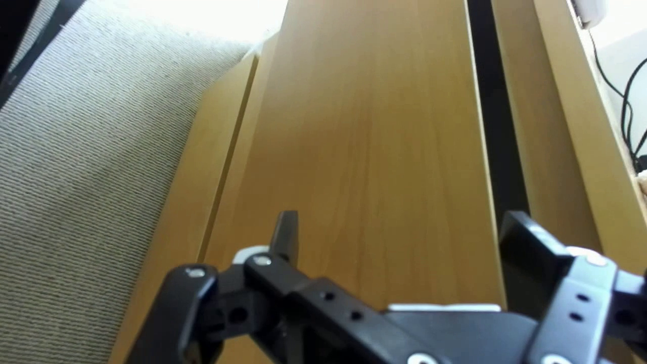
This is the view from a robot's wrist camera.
Determine whether the point at (498, 25) is located at a distance greater than 10 cm from the camera. Answer: Yes
How far is it from the point at (597, 339) over to the point at (498, 25)? Report lengths in cm. Answer: They're about 30.6 cm apart.
Which is the more faraway one, the point at (597, 339) or the point at (84, 173)? Answer: The point at (84, 173), I'd say.
In this picture, how far from the camera is the point at (620, 29)? Report lengths in cm. Answer: It's 54.9 cm away.
Looking at this photo, what's the depth of the point at (223, 235)? Report lengths in cm. Answer: The point at (223, 235) sits about 50.2 cm away.
is the point at (2, 344) more distant from the lens than the point at (88, 211) Answer: No
